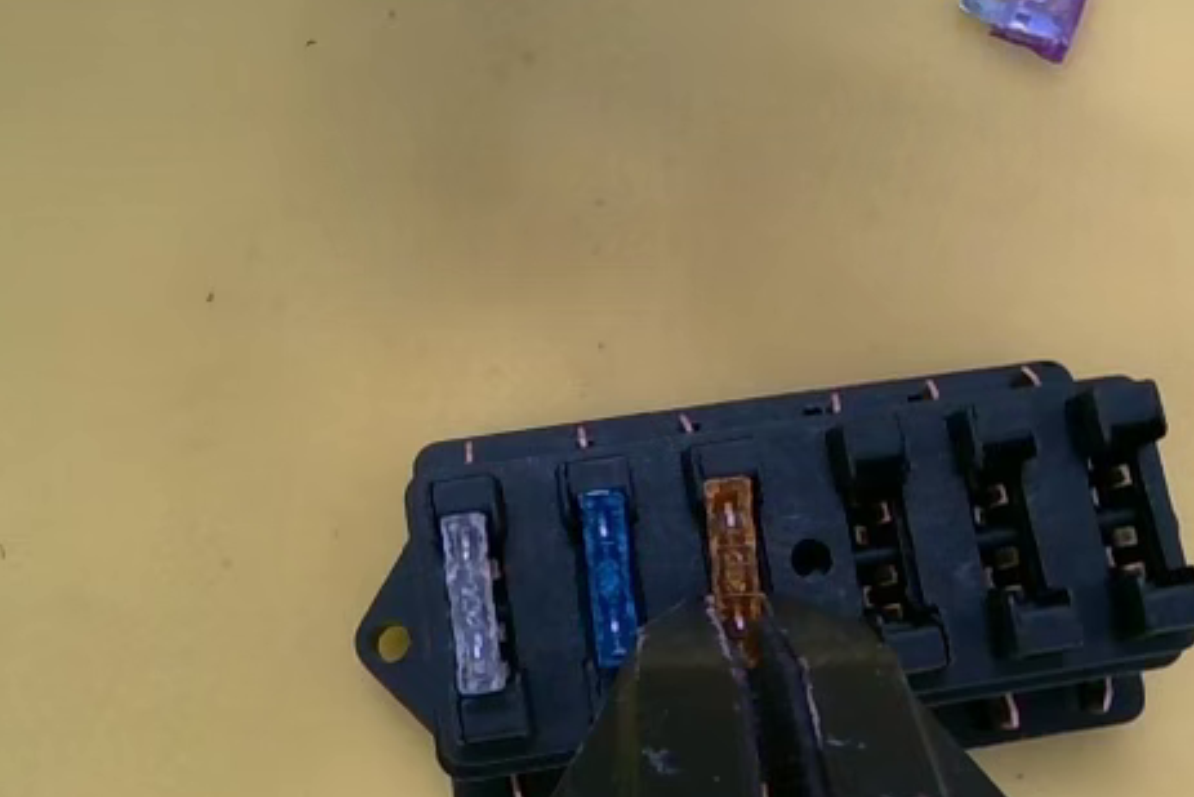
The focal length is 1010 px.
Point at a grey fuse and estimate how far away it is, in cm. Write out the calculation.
Location: (480, 671)
Edge pixels: (463, 513), (483, 692)
Size in the image = sqrt((483 - 463)**2 + (692 - 513)**2) = 180 px
True size ~ 2.0 cm
Distance from the camera = focal length * true size / size in the image = 1010 * 2.0 / 180 = 11.2 cm
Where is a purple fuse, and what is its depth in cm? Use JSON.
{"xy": [1037, 14], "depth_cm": 15.8}
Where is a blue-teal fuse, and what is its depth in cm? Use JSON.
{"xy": [607, 542], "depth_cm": 11.6}
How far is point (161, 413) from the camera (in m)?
0.138
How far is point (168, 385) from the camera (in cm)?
13.9
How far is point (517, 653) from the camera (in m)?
0.115
